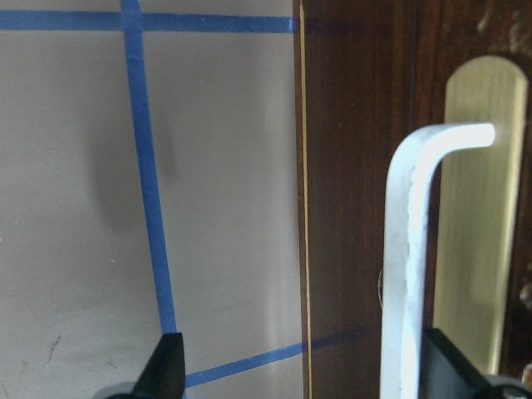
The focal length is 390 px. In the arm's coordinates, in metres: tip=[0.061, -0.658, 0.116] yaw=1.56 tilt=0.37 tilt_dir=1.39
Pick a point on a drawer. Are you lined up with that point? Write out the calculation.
Drawer: pixel (349, 207)
Going straight down, the gripper lands at: (225, 255)
Offset right in the image ~ 0.056 m
Offset up in the image ~ 0.042 m
Image right, in the arm's axes = (cos(yaw), sin(yaw)) = (cos(1.56), sin(1.56)) = (0.011, 1.000)
Image up, in the arm's axes = (-sin(yaw), cos(yaw)) = (-1.000, 0.011)
Move = offset right * image right + offset up * image up = 0.056 * (0.011, 1.000) + 0.042 * (-1.000, 0.011) = (-0.041, 0.056) m
New position = tip + move = (0.061, -0.658) + (-0.041, 0.056) = (0.020, -0.602) m
Distance to move = sqrt((-0.041)**2 + 0.056**2) = 0.069 m
Lined up (within 0.02 m)? 0.069 >= 0.02, so no
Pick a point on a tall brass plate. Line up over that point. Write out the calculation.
Tall brass plate: pixel (482, 207)
Going straight down, the gripper lands at: (225, 255)
Offset right in the image ~ 0.048 m
Offset up in the image ~ 0.059 m
Image right, in the arm's axes = (cos(yaw), sin(yaw)) = (cos(1.56), sin(1.56)) = (0.011, 1.000)
Image up, in the arm's axes = (-sin(yaw), cos(yaw)) = (-1.000, 0.011)
Move = offset right * image right + offset up * image up = 0.048 * (0.011, 1.000) + 0.059 * (-1.000, 0.011) = (-0.058, 0.049) m
New position = tip + move = (0.061, -0.658) + (-0.058, 0.049) = (0.003, -0.609) m
Distance to move = sqrt((-0.058)**2 + 0.049**2) = 0.076 m
Lined up before the move (within 0.02 m)? 0.076 >= 0.02, so no
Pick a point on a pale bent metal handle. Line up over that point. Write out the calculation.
Pale bent metal handle: pixel (407, 249)
Going straight down, the gripper lands at: (225, 255)
Offset right in the image ~ 0.026 m
Offset up in the image ~ 0.044 m
Image right, in the arm's axes = (cos(yaw), sin(yaw)) = (cos(1.56), sin(1.56)) = (0.011, 1.000)
Image up, in the arm's axes = (-sin(yaw), cos(yaw)) = (-1.000, 0.011)
Move = offset right * image right + offset up * image up = 0.026 * (0.011, 1.000) + 0.044 * (-1.000, 0.011) = (-0.044, 0.026) m
New position = tip + move = (0.061, -0.658) + (-0.044, 0.026) = (0.017, -0.632) m
Distance to move = sqrt((-0.044)**2 + 0.026**2) = 0.051 m
Lined up before the move (within 0.02 m)? 0.051 >= 0.02, so no
